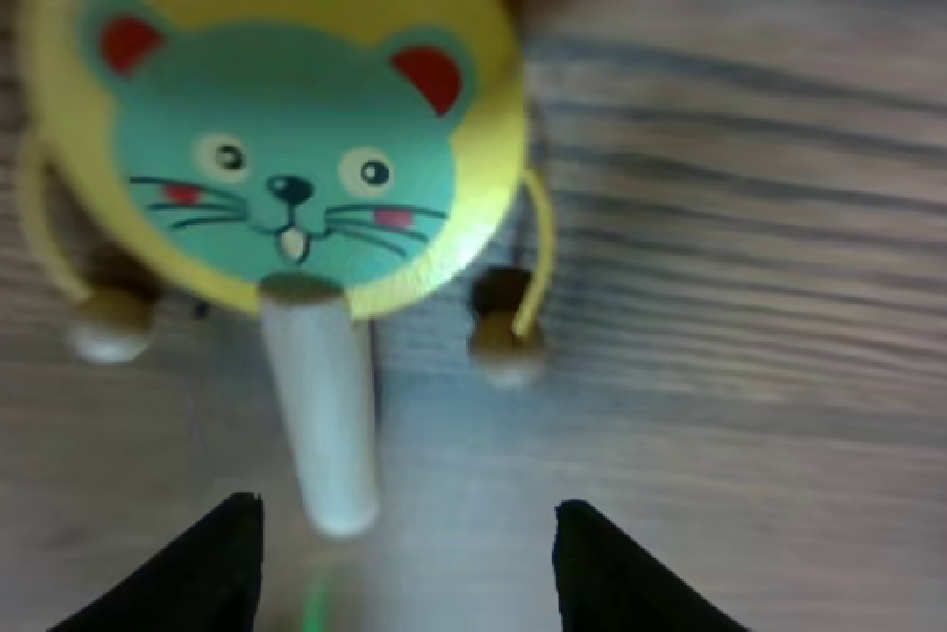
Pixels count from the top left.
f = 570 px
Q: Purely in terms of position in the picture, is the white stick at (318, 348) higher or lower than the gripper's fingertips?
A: higher
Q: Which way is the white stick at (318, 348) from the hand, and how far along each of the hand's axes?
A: 12 millimetres to the left, then 33 millimetres up, then 1 millimetre back
